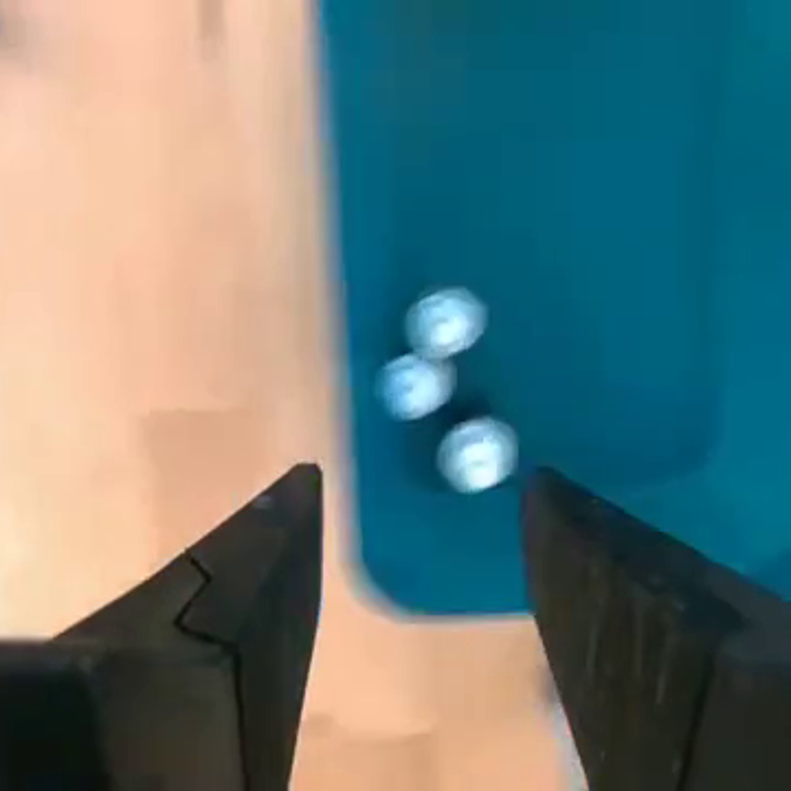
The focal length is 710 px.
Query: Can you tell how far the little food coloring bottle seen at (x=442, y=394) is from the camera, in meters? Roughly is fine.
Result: 0.22 meters
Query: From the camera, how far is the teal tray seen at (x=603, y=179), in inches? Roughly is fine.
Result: 9 inches
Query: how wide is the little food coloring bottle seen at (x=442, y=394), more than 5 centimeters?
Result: No
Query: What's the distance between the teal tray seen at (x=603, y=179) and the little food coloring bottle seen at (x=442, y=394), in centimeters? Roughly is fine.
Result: 8 centimeters
